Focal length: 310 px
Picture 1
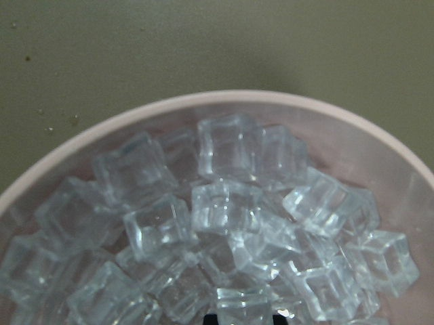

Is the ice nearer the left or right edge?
Right.
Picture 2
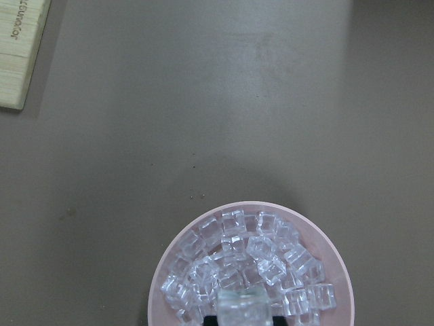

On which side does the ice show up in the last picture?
Right.
